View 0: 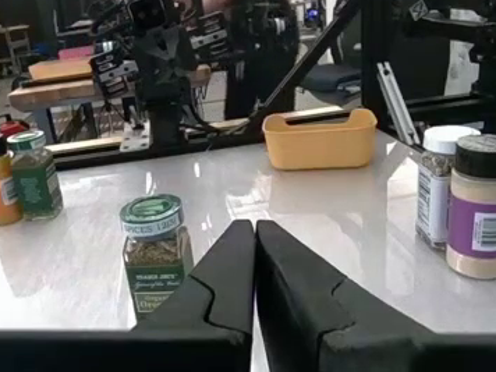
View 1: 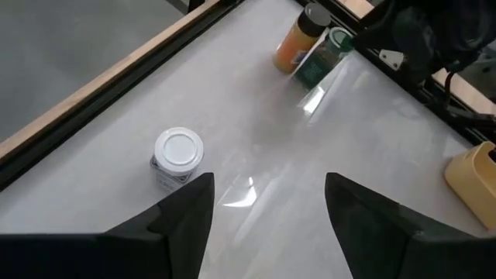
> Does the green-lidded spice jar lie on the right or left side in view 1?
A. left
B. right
B.
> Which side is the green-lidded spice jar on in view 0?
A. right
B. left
B.
